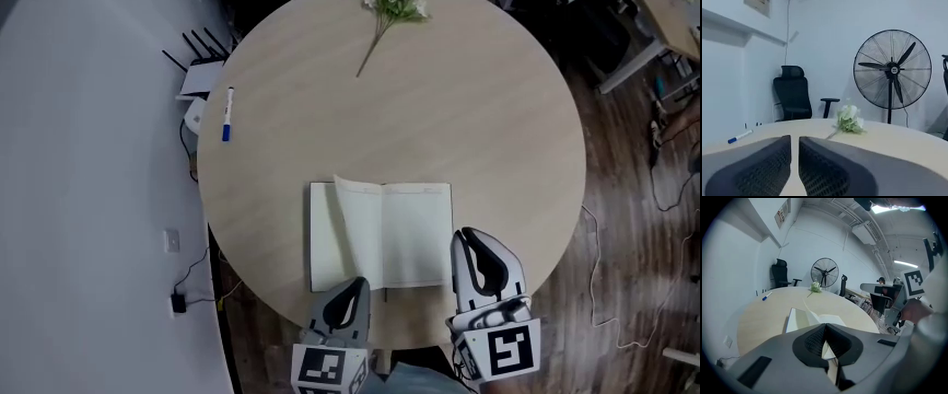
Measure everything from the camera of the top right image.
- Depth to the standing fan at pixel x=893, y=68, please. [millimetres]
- Roughly 1293 millimetres from the viewpoint.
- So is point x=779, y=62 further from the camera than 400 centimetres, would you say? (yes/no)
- No.
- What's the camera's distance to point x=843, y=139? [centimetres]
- Around 63.2 centimetres.
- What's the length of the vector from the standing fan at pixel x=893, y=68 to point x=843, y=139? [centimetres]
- It's about 99.9 centimetres.
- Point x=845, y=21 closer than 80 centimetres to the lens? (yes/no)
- No.
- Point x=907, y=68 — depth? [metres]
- It's 1.314 metres away.
